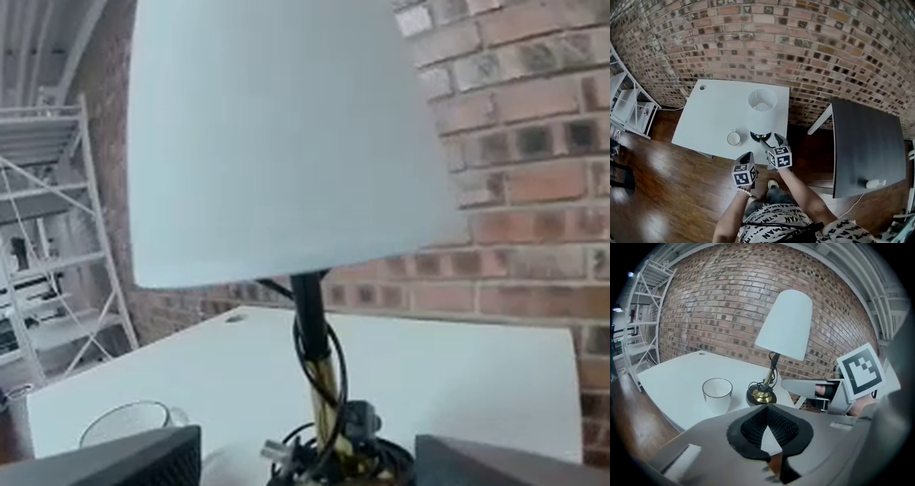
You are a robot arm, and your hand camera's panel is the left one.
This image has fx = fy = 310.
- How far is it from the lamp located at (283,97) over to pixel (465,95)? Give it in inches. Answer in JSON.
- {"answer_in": 18.6}
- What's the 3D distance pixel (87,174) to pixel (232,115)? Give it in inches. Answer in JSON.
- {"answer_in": 81.1}
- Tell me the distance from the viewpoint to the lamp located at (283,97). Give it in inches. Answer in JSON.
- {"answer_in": 3.4}
